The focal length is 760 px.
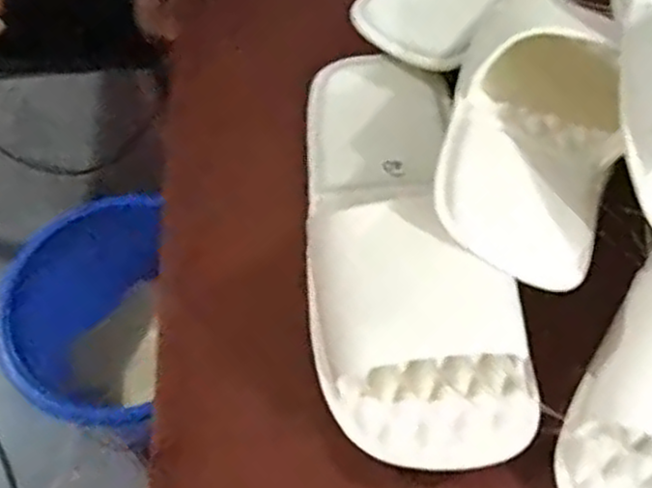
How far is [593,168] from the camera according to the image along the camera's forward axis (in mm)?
372

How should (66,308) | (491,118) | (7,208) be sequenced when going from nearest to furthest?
(491,118) < (66,308) < (7,208)

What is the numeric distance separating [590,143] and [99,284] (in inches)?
30.97

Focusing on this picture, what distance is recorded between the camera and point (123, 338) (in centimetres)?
105.8

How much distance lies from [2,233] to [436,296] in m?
1.087

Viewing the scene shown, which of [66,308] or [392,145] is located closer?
[392,145]

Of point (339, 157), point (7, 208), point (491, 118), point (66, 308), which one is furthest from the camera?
point (7, 208)

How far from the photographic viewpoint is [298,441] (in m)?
0.343

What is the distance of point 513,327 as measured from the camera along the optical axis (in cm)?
34.0

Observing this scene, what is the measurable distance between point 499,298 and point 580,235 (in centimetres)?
4.7

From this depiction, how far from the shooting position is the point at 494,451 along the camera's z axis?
12.90 inches

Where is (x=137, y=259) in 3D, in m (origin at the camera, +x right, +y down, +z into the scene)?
(-0.248, 0.021, 1.033)

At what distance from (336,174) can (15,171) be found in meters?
1.010

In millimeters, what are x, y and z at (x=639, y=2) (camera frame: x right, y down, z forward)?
(154, -119, 357)

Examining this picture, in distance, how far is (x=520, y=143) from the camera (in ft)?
1.210

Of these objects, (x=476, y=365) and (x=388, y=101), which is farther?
(x=388, y=101)

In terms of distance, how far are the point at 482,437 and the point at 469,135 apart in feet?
0.458

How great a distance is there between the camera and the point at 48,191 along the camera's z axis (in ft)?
4.150

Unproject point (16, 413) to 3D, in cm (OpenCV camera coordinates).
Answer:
(-47.6, 26.3, 122.6)

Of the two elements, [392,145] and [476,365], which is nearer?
[476,365]

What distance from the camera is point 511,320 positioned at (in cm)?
34.0

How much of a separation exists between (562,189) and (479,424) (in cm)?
11.9

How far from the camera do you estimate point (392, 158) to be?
40.4 cm
